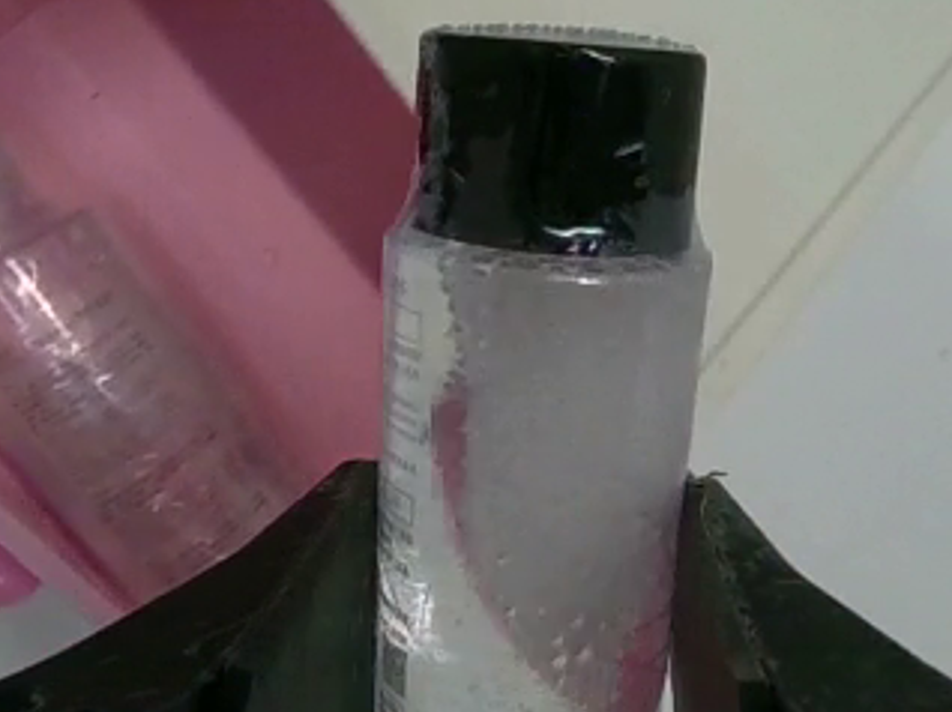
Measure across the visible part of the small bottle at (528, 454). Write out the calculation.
Physical span ≈ 3.3 cm
Edges: (382, 450), (687, 459)
Apparent span = √((687 − 382)² + (459 − 450)²) = 305 px
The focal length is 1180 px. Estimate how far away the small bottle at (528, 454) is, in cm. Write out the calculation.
Distance = focal length × physical span / apparent span = 1180 × 3.3 / 305 = 12.8 cm
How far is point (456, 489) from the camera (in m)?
0.121
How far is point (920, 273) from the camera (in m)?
0.534
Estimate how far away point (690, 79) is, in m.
0.118
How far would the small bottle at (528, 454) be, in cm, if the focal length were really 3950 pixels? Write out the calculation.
Distance = focal length × physical span / apparent span = 3950 × 3.3 / 305 = 42.7 cm
